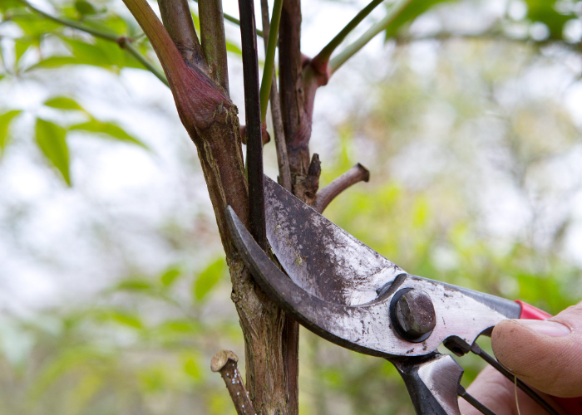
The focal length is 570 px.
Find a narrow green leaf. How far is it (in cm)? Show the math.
Position in the image: (107, 131)
Edges: (72, 125), (147, 147)
Size in pixels = sqrt((147 - 72)**2 + (147 - 125)**2) = 78 px
True size ~ 3.4 cm
Distance = focal length * true size / size in pixels = 570 * 3.4 / 78 = 24.8 cm
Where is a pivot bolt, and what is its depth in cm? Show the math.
Position in the image: (412, 314)
Edges: (405, 288), (420, 341)
Size in pixels = sqrt((420 - 405)**2 + (341 - 288)**2) = 55 px
True size ~ 1.6 cm
Distance = focal length * true size / size in pixels = 570 * 1.6 / 55 = 16.6 cm
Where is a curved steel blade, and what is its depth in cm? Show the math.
Position in the image: (366, 316)
Edges: (239, 251), (475, 336)
Size in pixels = sqrt((475 - 239)**2 + (336 - 251)**2) = 251 px
True size ~ 7.0 cm
Distance = focal length * true size / size in pixels = 570 * 7.0 / 251 = 15.9 cm
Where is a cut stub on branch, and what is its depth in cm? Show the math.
Position in the image: (341, 186)
Edges: (313, 206), (365, 168)
Size in pixels = sqrt((365 - 313)**2 + (206 - 168)**2) = 64 px
True size ~ 2.0 cm
Distance = focal length * true size / size in pixels = 570 * 2.0 / 64 = 17.8 cm
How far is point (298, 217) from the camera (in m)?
0.161
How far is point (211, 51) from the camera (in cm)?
14.5
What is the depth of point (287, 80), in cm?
16.9
